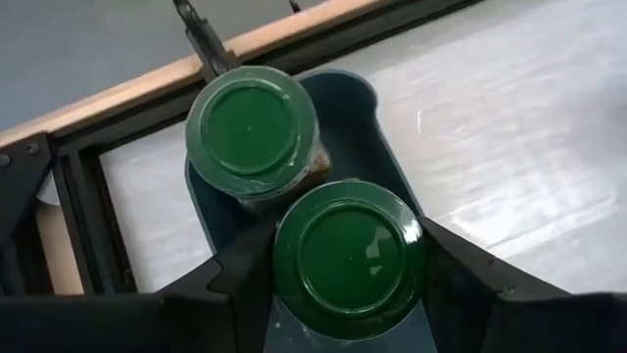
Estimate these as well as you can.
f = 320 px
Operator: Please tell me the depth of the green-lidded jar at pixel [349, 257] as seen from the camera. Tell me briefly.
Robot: Around 8.5 centimeters.
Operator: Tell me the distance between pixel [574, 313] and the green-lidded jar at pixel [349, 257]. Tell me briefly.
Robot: Looks like 4.9 centimeters.
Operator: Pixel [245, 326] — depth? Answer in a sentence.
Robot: The camera is 7.3 centimeters from pixel [245, 326].
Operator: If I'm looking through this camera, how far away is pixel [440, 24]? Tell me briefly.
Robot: Somewhere near 22.3 centimeters.
